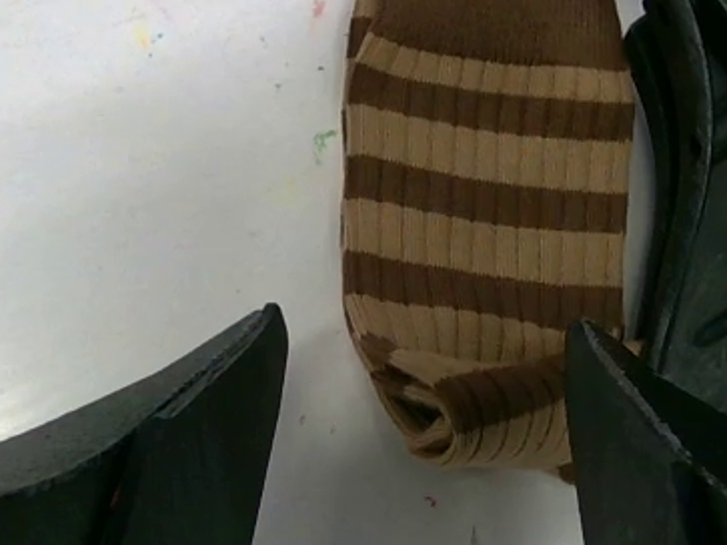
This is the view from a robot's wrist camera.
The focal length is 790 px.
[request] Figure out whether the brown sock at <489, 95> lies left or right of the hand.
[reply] Right.
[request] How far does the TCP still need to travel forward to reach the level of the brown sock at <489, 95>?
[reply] Around 0.085 m.
